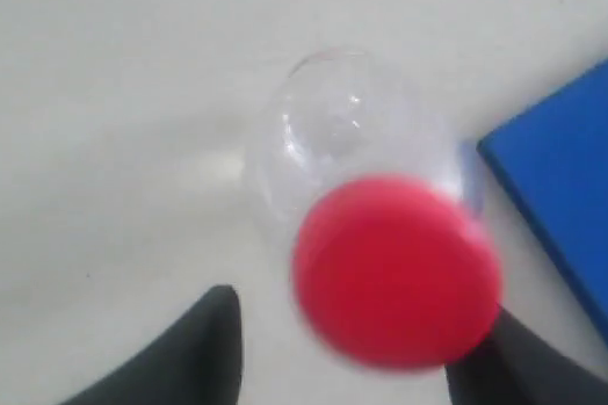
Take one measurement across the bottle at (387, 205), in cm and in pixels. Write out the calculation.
True span ≈ 12.3 cm
Endpoints: (280, 248), (477, 170)
Apparent span = √((477 − 280)² + (248 − 170)²) = 212 px
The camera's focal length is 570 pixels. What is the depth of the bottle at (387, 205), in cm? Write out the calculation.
Distance = focal length × true span / apparent span = 570 × 12.3 / 212 = 33.1 cm
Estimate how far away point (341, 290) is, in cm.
9.3
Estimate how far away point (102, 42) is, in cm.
34.1
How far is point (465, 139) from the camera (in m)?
0.338
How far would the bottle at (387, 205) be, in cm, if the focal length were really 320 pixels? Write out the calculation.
Distance = focal length × true span / apparent span = 320 × 12.3 / 212 = 18.6 cm
